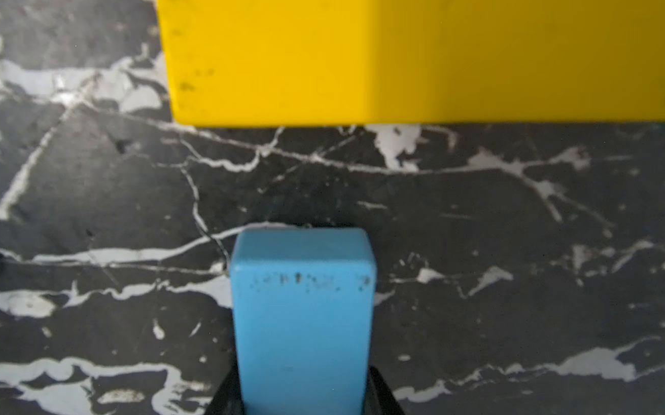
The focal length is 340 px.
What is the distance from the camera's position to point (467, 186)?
7.9 centimetres

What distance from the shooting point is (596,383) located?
0.116m

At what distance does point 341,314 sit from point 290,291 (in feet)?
0.037

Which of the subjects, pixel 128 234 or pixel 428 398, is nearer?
pixel 128 234

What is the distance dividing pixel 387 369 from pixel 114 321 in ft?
0.242

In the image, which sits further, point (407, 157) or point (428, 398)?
point (428, 398)

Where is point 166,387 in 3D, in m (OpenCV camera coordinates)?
(-0.046, 0.046, 0.092)

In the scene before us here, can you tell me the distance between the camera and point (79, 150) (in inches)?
2.49

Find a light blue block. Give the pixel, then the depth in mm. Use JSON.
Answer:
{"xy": [301, 329], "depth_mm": 70}

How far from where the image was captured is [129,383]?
0.296 feet

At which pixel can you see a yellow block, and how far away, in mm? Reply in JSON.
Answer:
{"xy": [437, 2], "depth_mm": 50}

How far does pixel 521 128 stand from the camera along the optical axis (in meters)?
0.075

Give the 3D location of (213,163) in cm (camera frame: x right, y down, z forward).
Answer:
(-2.5, -0.8, 6.8)

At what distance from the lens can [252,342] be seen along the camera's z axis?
0.070 m

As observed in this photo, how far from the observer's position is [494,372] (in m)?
0.108

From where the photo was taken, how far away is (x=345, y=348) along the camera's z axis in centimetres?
7.3

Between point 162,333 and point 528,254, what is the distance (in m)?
0.094

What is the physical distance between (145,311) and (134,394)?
2.8 cm

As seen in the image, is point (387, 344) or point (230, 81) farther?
point (387, 344)
